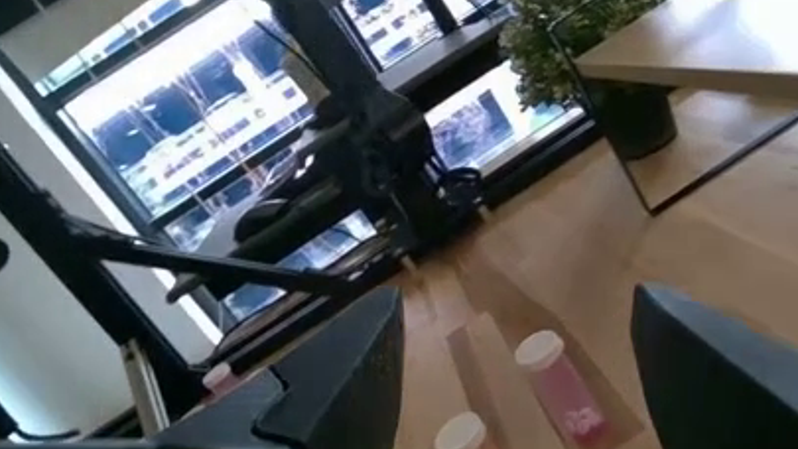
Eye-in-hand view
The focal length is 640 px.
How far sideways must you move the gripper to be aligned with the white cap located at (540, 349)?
1.1 inches to the right
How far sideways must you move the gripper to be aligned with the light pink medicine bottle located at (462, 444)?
0.6 inches to the left
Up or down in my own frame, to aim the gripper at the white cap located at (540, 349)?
down
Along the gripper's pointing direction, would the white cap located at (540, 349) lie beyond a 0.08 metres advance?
yep
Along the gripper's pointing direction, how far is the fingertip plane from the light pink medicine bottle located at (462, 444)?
about 6.1 inches
